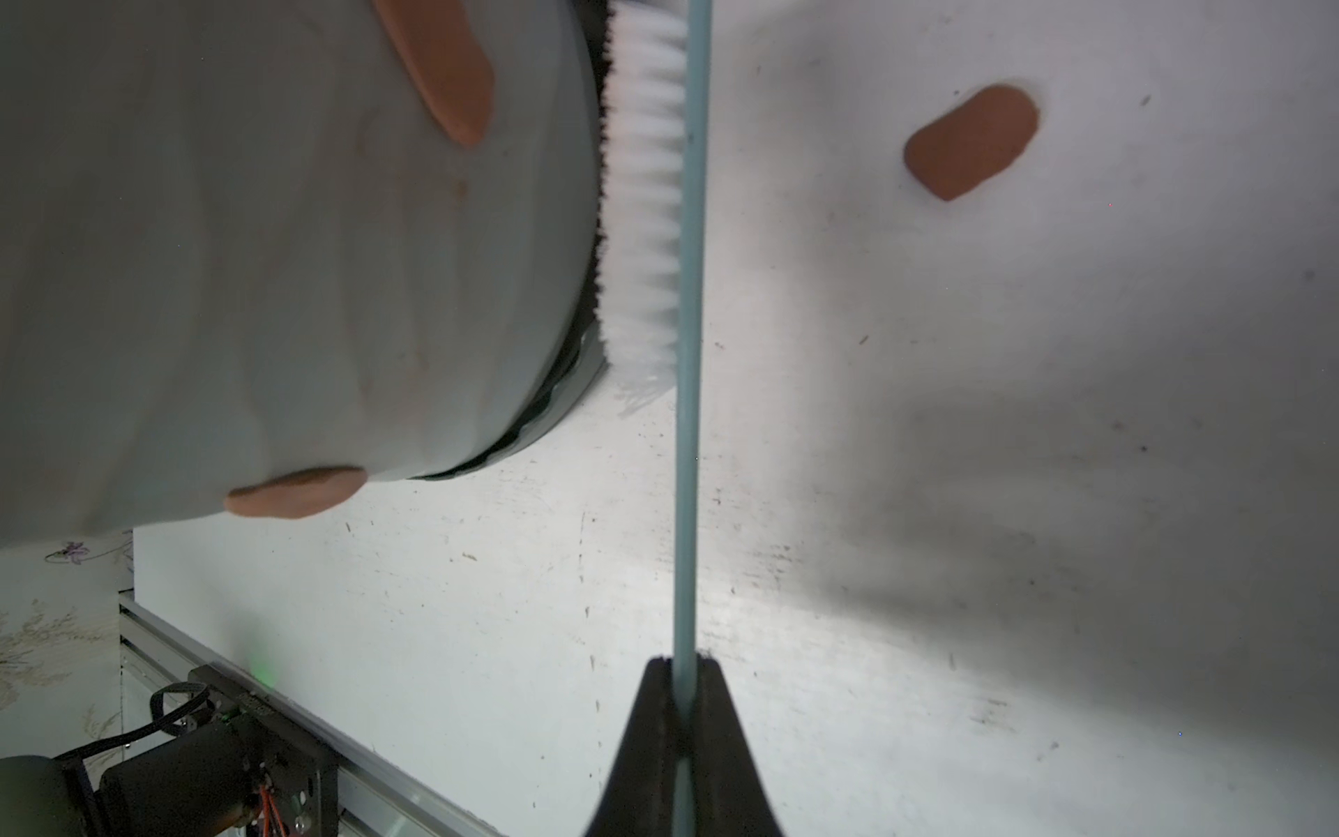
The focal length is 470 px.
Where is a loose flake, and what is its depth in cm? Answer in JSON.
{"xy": [972, 142], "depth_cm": 11.8}
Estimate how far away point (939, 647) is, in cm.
12.7
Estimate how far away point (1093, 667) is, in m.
0.11
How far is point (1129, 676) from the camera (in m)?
0.11
